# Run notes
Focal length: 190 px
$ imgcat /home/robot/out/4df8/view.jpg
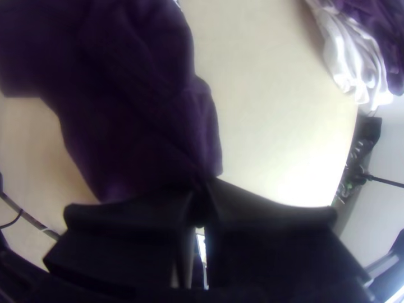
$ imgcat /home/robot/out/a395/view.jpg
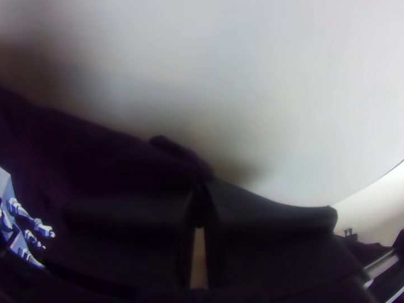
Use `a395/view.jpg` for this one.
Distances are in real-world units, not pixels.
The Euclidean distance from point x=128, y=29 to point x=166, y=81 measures 11 centimeters.
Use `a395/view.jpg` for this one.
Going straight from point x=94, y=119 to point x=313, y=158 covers 52 centimeters.
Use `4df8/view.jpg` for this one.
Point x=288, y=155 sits 26 centimeters from the camera.
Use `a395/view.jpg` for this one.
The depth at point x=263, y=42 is 22 centimeters.
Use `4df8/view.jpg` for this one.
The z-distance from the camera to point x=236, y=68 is 24 centimeters.
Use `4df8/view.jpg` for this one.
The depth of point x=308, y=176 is 27 centimeters.
